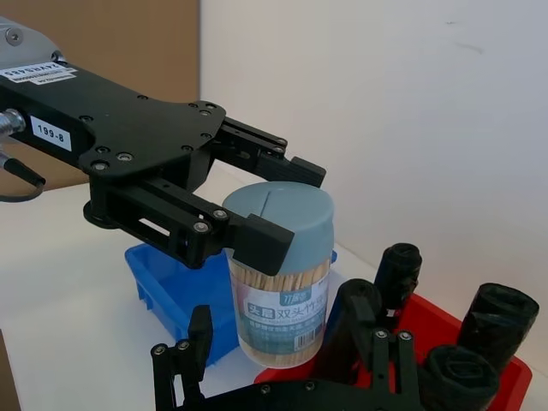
### Out of the spot at (212,306) and the spot at (512,395), which one is the farther away?
The spot at (212,306).

### How far off is the spot at (209,22) from whoever took this picture?
72.8 centimeters.

### Estimate the camera's range to the spot at (56,249).
53.3 centimeters.

### Along the viewing direction, how far away is the spot at (214,358)?
38.4 centimeters.

### Now determine: the spot at (47,290) or the spot at (523,96), which is farther from the camera?
The spot at (47,290).

### Now find how far the spot at (214,358) is from the spot at (56,249).
33.2 centimeters.

### how far apart the spot at (212,306) and the spot at (512,395)
34.7 centimeters.

